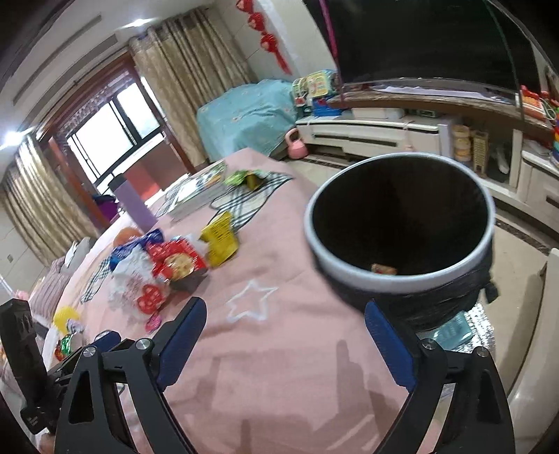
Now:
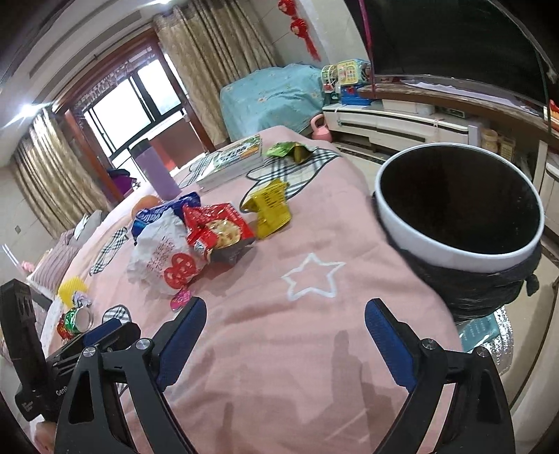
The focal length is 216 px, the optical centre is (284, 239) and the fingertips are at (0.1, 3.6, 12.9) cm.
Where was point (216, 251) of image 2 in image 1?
[174, 282]
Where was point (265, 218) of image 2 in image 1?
[215, 250]
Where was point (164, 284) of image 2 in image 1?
[138, 311]
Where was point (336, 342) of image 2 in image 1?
[263, 359]
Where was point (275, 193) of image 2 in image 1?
[221, 226]
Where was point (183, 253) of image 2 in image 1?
[151, 284]
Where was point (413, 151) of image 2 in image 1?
[355, 167]
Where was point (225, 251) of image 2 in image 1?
[184, 281]
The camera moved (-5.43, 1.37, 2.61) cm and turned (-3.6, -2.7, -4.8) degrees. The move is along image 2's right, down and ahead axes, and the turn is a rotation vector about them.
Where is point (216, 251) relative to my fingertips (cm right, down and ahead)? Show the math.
Match in image 1: (174, 282)
Lens distortion: too large to triangulate
Depth by eye ≈ 22.2 cm
Right of the camera ≈ -7.3 cm
Down from the camera ≈ 1.2 cm
From the fingertips = (right, down, depth) - fingertips = (-7.3, 1.2, 22.2) - (0.1, 3.6, 12.9) = (-7.4, -2.4, 9.3) cm
Is that point where the fingertips would close? no
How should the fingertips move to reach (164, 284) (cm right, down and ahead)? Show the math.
Match in image 1: (138, 311)
Lens distortion: too large to triangulate
Depth by eye ≈ 22.6 cm
Right of the camera ≈ -14.4 cm
Down from the camera ≈ 5.3 cm
From the fingertips = (right, down, depth) - fingertips = (-14.4, 5.3, 22.6) - (0.1, 3.6, 12.9) = (-14.5, 1.7, 9.7) cm
Is that point where the fingertips would close? no
